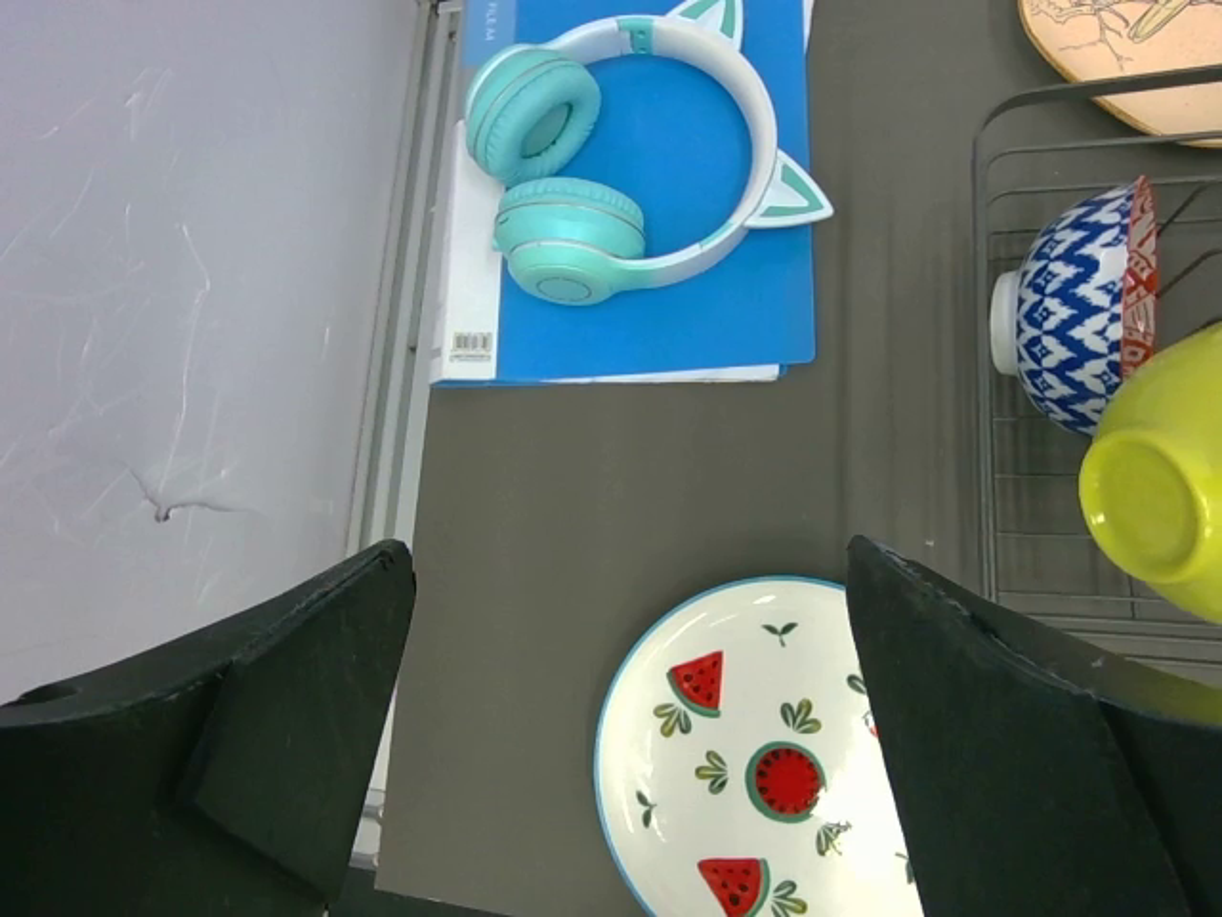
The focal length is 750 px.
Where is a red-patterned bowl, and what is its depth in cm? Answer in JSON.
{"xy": [1074, 302], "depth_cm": 29.5}
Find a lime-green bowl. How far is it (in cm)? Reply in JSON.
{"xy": [1158, 478], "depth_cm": 23.6}
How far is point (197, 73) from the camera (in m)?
0.418
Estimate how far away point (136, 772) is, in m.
0.067
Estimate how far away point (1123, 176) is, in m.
0.412
